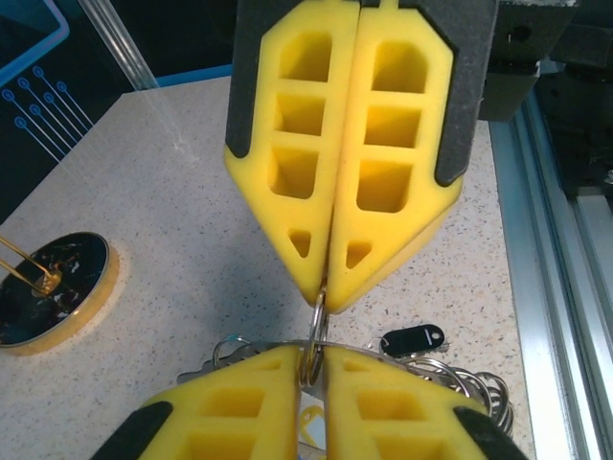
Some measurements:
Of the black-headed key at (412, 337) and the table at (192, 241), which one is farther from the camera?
Of the table at (192, 241) and the black-headed key at (412, 337), the more distant from the viewpoint is the table.
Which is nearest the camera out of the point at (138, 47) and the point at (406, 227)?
Depth-wise, of the point at (138, 47) and the point at (406, 227), the nearer is the point at (406, 227).
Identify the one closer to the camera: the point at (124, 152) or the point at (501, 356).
Between the point at (124, 152) and the point at (501, 356), the one more in the foreground is the point at (501, 356).
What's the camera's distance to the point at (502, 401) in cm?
Relative to the camera, the point at (502, 401) sits at a depth of 24.2 centimetres.
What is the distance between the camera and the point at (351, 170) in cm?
In camera coordinates, the point at (351, 170) has a depth of 7.6 centimetres.
